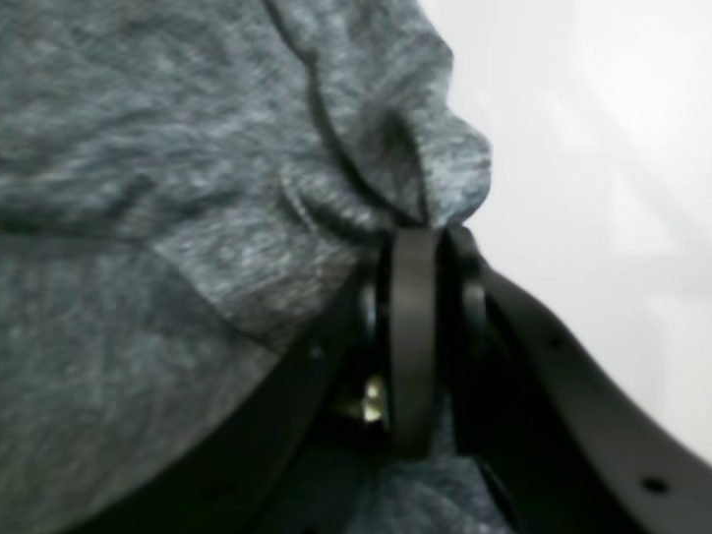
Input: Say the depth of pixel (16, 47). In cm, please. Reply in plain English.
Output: Maybe 14.7 cm.
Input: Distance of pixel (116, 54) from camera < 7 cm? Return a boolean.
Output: false
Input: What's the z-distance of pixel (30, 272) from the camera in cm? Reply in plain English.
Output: Looks like 15.0 cm.
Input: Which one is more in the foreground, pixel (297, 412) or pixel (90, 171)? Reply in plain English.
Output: Pixel (297, 412), it seems.
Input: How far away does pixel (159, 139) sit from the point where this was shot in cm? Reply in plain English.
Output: That's 14.4 cm.
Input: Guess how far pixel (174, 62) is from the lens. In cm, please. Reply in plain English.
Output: That's 14.5 cm.
